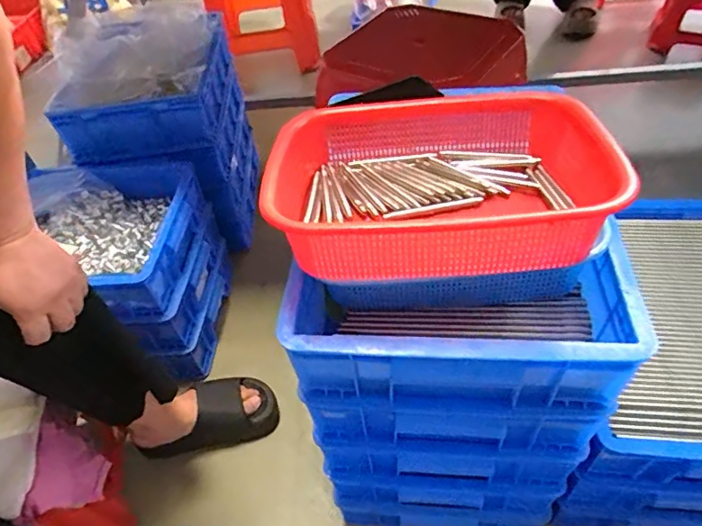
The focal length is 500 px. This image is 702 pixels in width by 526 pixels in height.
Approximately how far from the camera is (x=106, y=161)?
985mm

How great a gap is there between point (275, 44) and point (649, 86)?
1.202 meters

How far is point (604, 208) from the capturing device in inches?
13.59

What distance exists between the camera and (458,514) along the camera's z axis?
0.683 meters

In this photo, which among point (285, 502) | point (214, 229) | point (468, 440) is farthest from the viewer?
point (214, 229)

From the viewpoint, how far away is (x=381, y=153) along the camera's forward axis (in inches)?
20.84

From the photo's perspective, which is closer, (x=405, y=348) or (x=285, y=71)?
(x=405, y=348)

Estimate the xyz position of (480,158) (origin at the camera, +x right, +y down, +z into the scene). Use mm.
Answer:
(135, -109, 519)

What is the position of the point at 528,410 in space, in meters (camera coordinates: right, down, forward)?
(0.169, 0.141, 0.475)

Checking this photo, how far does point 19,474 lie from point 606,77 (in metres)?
1.657

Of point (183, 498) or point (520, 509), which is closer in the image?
point (520, 509)

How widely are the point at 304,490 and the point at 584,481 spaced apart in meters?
0.440

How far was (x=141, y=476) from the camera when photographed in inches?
33.56

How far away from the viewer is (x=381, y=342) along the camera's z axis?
0.414 meters

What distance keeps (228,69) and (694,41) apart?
180.2 centimetres

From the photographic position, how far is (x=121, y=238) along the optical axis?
890 mm

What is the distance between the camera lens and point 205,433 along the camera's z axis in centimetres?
88.2

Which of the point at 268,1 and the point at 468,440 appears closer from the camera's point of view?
the point at 468,440

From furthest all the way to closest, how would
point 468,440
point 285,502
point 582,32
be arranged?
point 582,32 > point 285,502 > point 468,440

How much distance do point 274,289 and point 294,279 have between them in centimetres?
66.3

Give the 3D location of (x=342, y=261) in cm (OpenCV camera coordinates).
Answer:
(-0.6, -0.1, 39.6)

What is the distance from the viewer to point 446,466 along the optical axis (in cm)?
57.8

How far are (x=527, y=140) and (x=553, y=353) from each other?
22.5cm
